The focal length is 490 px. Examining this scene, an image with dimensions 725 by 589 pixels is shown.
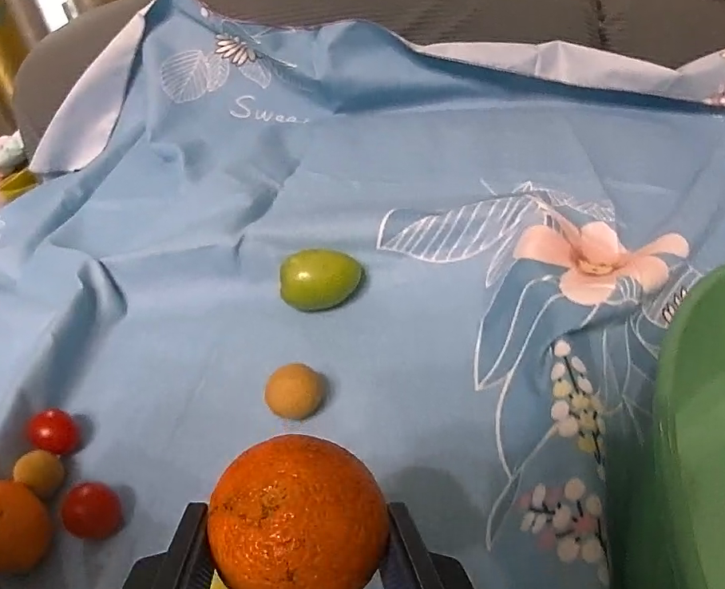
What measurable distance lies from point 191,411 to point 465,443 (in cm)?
13.6

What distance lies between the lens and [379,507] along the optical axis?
103 millimetres

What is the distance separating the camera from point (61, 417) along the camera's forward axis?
21.9 centimetres

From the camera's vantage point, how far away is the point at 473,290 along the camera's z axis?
0.259 m

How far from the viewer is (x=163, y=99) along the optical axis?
47.8 centimetres

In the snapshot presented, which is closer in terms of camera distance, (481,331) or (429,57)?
(481,331)

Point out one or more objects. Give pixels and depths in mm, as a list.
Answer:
- small tan ball-shaped fruit (294,391): 212 mm
- blue floral cloth (460,161): 379 mm
- green fruit (321,280): 260 mm

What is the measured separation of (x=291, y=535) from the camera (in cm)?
8.9

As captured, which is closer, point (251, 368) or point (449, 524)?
point (449, 524)

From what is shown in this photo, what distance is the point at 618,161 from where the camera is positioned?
0.356 metres

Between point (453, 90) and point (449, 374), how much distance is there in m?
0.366

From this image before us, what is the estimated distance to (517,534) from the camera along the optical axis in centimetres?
15.6

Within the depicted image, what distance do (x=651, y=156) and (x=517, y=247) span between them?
228 millimetres

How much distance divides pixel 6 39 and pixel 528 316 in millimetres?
1218

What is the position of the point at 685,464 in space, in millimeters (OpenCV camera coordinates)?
(140, 63, 167)

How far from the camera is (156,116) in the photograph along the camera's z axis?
473mm

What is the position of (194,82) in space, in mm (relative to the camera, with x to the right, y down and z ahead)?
(-177, -246, 496)

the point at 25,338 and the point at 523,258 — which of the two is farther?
the point at 25,338
